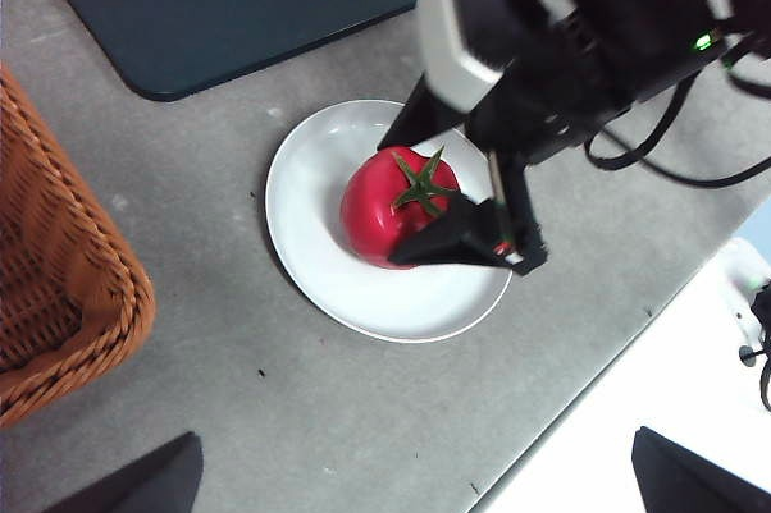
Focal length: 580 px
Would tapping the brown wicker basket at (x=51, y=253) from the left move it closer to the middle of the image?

yes

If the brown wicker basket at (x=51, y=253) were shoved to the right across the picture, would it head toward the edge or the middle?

the middle

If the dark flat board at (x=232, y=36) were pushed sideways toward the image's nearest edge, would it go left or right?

left

